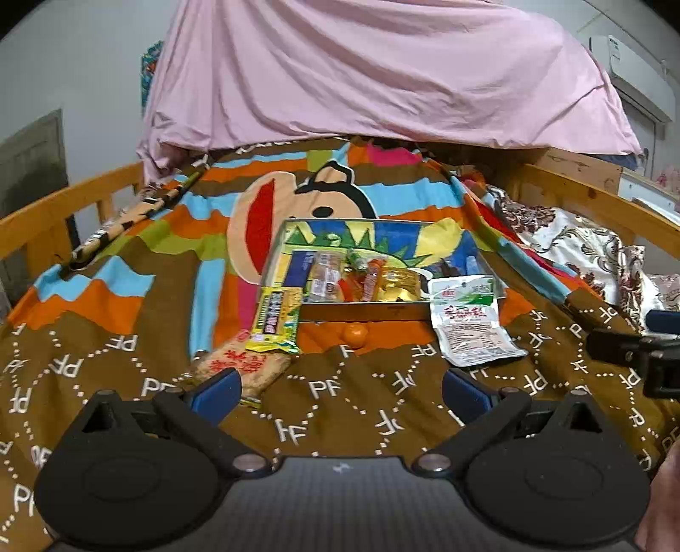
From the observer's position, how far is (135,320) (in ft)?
1.02

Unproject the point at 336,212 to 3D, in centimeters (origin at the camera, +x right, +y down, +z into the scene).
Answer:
(-1.1, -17.6, 65.6)

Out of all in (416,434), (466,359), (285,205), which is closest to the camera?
(416,434)

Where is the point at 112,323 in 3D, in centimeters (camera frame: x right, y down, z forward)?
(-26.2, 3.3, 29.0)

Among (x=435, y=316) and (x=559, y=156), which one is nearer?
(x=435, y=316)

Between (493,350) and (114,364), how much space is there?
1.389ft

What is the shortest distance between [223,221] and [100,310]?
351mm

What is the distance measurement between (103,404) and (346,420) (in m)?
0.22

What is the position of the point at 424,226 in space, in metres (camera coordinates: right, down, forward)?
(0.167, -0.138, 0.612)

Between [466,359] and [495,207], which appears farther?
[495,207]

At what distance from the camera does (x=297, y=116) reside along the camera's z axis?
76.8 centimetres

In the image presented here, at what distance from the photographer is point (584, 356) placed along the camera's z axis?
0.31m

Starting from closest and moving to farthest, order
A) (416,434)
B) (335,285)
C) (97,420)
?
(97,420) < (416,434) < (335,285)

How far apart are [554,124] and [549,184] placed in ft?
0.64

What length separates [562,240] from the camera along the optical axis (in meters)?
0.51

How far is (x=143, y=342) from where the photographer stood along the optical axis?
0.971 ft

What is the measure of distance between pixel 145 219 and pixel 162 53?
66.6cm

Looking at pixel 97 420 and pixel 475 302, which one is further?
pixel 475 302

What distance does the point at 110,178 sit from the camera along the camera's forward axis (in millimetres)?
565

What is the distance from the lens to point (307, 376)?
0.32 m

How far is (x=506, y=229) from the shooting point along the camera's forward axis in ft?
1.99

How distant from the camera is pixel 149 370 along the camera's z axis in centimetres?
27.2

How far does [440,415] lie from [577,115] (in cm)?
92.5
